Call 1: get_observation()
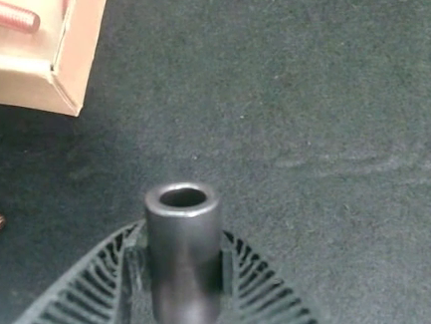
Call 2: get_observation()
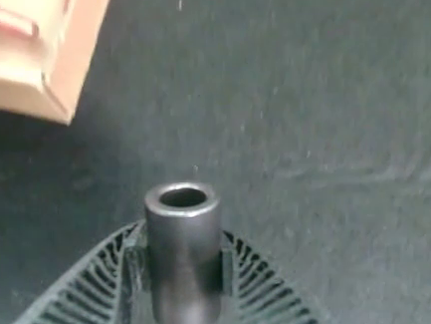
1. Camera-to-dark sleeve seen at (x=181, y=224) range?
10.6 centimetres
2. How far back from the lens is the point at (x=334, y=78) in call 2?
22.1 centimetres
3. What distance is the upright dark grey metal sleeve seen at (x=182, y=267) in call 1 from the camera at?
11.3 centimetres
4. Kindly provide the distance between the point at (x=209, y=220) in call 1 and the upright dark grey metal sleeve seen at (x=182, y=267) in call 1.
1.4 centimetres
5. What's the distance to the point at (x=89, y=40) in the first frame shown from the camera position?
20.1 centimetres
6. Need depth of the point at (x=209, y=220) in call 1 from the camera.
11.0 centimetres
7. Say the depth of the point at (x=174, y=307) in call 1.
11.9 centimetres
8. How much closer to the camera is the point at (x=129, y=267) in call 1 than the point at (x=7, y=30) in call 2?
9.2 centimetres
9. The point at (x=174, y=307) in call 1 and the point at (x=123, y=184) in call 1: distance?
8.9 centimetres
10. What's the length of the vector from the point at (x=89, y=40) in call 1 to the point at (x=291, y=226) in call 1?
12.3 centimetres
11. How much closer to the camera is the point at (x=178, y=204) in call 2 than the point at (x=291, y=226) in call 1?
7.7 centimetres
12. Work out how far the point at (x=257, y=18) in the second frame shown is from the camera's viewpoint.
22.6 centimetres
